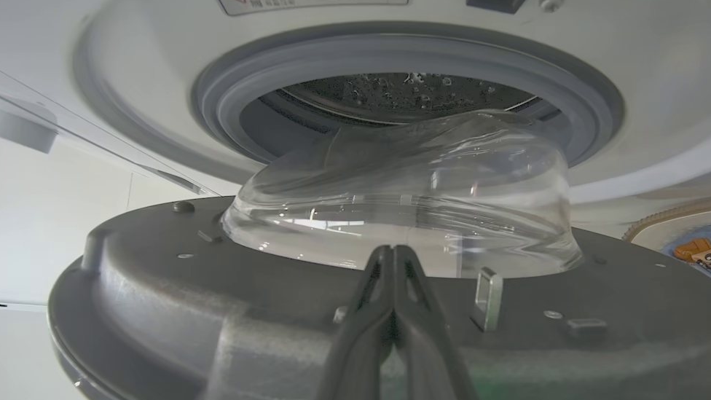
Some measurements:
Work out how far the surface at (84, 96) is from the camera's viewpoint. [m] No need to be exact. It's 0.25 meters away.
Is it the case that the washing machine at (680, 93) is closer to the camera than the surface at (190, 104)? yes
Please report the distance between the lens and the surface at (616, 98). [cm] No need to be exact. The depth is 20 centimeters.
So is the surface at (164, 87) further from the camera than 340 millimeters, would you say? no
